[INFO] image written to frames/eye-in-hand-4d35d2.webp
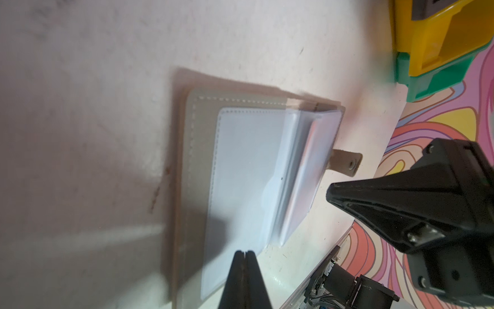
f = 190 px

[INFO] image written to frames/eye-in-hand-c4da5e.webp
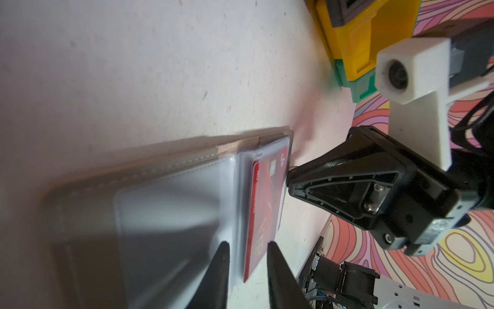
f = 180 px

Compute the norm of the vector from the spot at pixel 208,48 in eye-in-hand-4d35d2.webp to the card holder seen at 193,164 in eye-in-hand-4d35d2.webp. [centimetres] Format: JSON {"answer_cm": 3.7}
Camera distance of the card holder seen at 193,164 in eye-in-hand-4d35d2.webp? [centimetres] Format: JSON {"answer_cm": 6.9}
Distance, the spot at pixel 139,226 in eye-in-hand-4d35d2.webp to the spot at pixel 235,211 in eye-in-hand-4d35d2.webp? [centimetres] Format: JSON {"answer_cm": 4.4}
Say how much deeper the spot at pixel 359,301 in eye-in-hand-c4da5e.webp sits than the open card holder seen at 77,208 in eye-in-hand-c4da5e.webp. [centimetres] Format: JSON {"answer_cm": 31.5}
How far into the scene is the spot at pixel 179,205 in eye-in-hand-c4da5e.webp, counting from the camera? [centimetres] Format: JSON {"answer_cm": 7.4}
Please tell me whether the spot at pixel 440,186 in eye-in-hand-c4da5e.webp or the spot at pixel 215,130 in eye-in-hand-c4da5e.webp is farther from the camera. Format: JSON {"answer": "spot at pixel 440,186 in eye-in-hand-c4da5e.webp"}
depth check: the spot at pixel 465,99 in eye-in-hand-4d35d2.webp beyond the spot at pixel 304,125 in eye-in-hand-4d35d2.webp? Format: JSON {"answer": true}
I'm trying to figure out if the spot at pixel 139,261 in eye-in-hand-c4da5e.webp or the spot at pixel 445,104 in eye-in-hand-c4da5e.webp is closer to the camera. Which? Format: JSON {"answer": "spot at pixel 139,261 in eye-in-hand-c4da5e.webp"}
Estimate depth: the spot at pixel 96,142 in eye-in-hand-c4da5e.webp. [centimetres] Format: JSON {"answer_cm": 5.1}
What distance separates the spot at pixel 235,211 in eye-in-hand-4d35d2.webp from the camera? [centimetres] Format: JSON {"answer_cm": 9.6}
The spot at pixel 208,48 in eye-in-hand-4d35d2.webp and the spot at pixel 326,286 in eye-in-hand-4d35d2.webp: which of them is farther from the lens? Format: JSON {"answer": "spot at pixel 326,286 in eye-in-hand-4d35d2.webp"}
